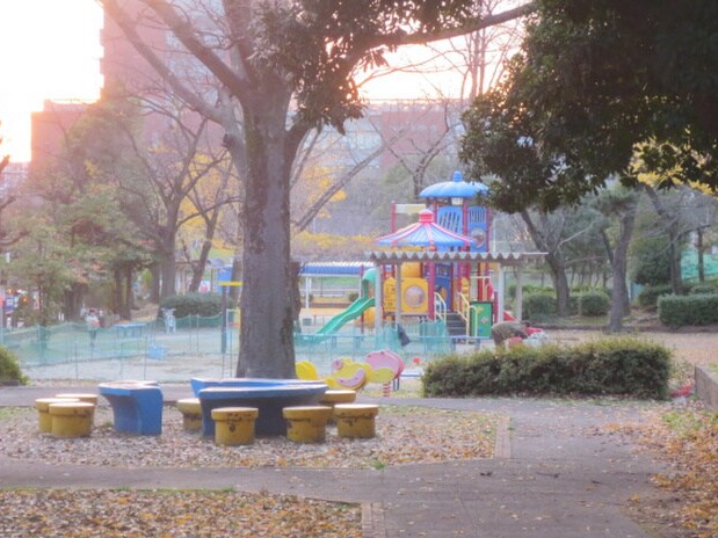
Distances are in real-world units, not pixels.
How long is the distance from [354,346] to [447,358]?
8.87 meters

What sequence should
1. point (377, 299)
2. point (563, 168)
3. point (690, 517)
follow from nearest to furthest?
point (690, 517) → point (563, 168) → point (377, 299)

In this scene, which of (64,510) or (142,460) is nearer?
(64,510)

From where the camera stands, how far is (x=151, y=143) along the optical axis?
200 ft

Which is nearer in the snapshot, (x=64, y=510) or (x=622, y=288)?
(x=64, y=510)

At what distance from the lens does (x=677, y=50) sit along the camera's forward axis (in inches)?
339

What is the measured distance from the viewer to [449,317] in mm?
38845

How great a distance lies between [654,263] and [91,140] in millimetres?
26648

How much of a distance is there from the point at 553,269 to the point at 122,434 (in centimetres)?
3815

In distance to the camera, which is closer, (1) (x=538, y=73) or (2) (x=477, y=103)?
(1) (x=538, y=73)

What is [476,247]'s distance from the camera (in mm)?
40627

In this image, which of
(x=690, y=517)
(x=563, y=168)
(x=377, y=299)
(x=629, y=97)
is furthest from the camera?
(x=377, y=299)

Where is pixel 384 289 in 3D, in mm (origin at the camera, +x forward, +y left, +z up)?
(41344, -905, -720)

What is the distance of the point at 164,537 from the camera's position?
27.0 feet

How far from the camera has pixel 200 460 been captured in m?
12.4

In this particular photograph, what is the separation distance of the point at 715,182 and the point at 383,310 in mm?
27989

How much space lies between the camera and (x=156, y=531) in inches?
334

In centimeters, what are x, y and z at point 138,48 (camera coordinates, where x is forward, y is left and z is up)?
(1794, 339, 340)

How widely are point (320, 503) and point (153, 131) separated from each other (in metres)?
61.8

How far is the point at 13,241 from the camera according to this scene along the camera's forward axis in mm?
34401

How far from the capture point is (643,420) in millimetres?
16080

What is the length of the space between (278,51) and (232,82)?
16.9 ft

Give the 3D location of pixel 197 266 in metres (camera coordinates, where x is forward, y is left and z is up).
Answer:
(56.93, 7.87, 0.14)
